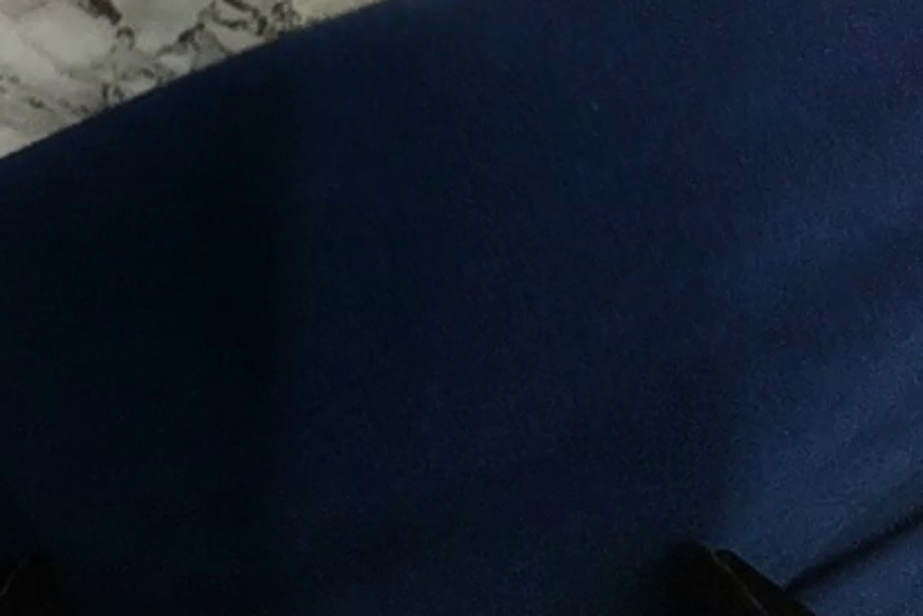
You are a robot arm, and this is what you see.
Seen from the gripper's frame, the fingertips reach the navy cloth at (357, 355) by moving 0.00 m left, 0.03 m up and 0.02 m forward.
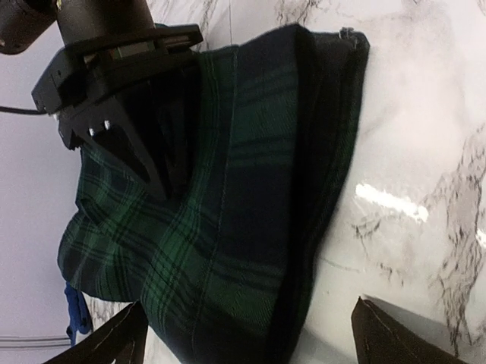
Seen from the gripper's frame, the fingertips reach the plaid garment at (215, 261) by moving 0.02 m left, 0.00 m up and 0.03 m forward.
